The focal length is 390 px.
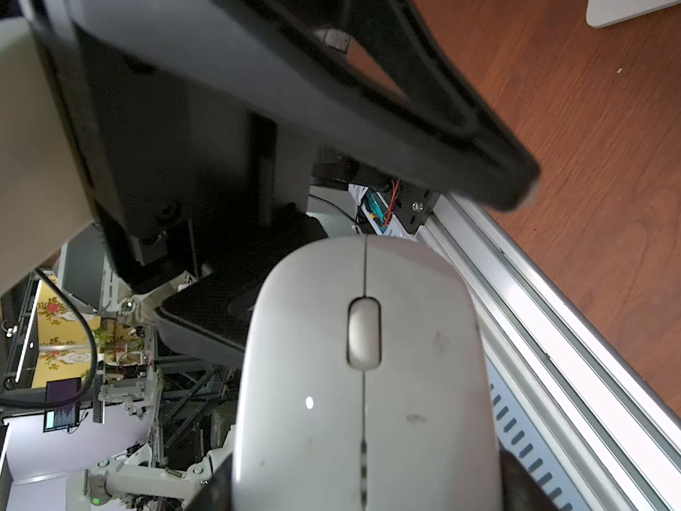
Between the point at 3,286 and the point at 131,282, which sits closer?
the point at 3,286

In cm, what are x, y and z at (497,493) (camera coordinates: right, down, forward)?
(3.1, 4.4, 7.3)

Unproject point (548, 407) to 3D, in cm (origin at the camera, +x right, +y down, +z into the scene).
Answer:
(17.3, 11.7, 30.3)

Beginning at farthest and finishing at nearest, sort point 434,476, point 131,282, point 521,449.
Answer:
point 521,449 → point 131,282 → point 434,476

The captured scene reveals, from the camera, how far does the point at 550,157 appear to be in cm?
31.4

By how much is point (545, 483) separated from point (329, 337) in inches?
12.57

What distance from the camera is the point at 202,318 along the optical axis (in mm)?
123

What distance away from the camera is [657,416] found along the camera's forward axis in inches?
9.28

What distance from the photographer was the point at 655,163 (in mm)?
244

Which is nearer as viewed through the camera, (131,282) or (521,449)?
(131,282)

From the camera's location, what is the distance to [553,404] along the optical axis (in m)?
0.30

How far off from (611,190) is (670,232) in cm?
4.9

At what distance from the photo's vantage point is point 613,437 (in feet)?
0.85

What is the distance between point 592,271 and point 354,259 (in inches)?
10.45

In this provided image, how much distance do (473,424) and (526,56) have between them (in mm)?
359

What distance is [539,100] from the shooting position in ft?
1.07

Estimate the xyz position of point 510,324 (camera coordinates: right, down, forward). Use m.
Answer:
(0.158, 0.059, 0.340)

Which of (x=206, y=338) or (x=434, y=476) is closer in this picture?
(x=434, y=476)

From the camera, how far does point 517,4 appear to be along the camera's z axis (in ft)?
1.15

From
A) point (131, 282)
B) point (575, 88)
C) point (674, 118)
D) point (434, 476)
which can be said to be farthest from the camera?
point (575, 88)

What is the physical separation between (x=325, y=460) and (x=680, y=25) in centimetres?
33.0

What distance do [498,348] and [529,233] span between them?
0.340ft

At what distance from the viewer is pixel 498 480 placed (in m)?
0.07
